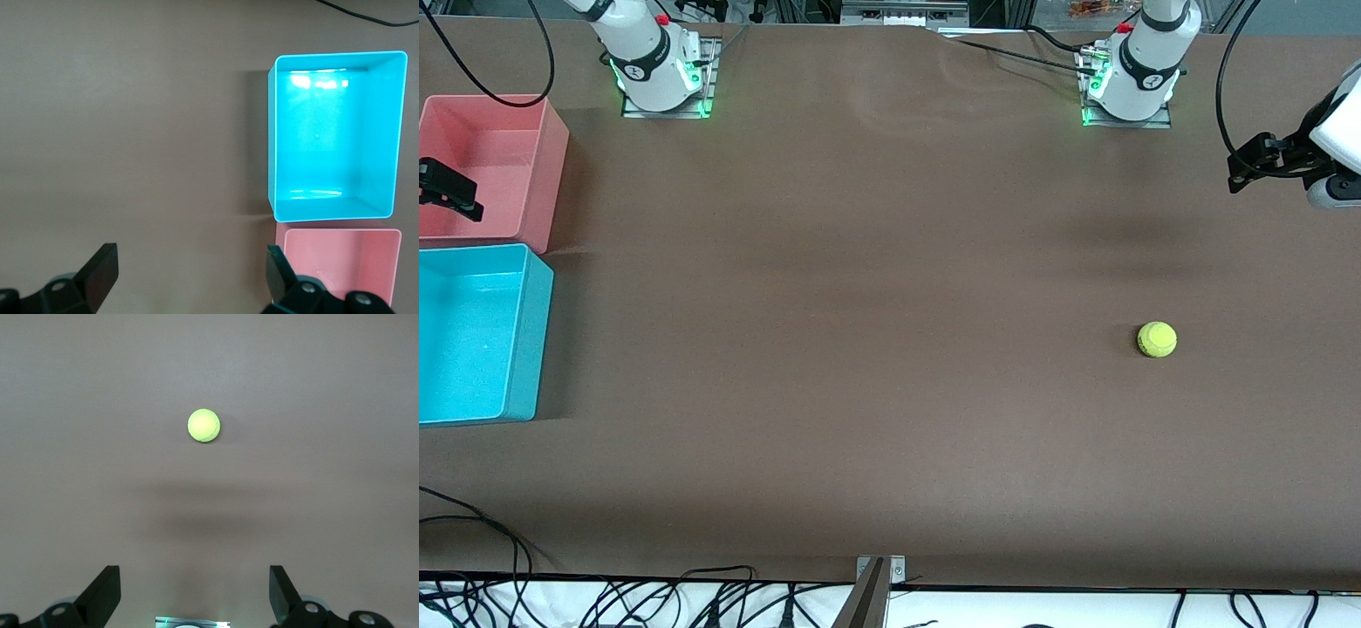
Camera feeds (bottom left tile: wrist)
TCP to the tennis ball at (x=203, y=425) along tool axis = 35 cm.
